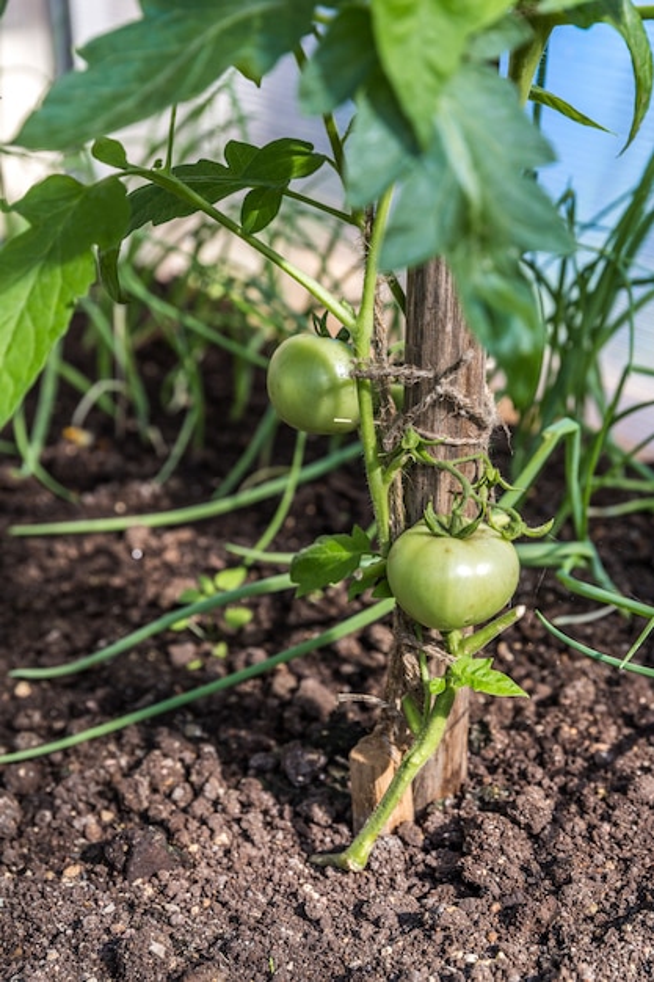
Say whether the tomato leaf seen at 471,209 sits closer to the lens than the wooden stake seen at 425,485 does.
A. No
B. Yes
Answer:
B
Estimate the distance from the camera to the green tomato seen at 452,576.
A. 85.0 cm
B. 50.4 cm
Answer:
A
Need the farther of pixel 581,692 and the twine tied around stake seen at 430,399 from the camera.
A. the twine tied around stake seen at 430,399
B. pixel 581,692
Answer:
B
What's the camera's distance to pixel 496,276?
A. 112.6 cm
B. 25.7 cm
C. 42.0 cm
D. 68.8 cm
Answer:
D
